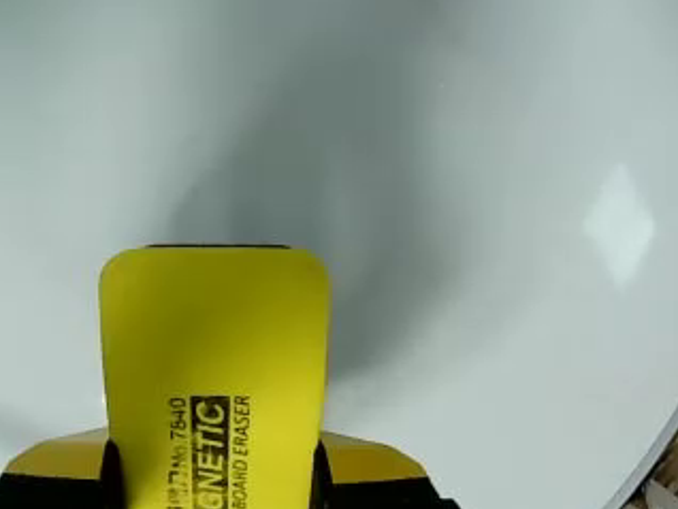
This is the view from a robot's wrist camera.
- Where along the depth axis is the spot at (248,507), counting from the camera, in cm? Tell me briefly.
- The distance between the lens and the spot at (248,507) is 8.6 cm.
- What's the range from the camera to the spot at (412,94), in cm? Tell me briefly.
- The distance between the lens and the spot at (412,94) is 15.3 cm.
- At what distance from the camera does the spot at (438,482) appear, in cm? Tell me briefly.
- From where the picture was taken, the spot at (438,482) is about 16.9 cm away.
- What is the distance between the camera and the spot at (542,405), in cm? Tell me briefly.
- In this image, the depth of the spot at (542,405) is roughly 17.6 cm.
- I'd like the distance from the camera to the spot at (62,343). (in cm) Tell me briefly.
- Looking through the camera, the spot at (62,343) is about 13.4 cm away.
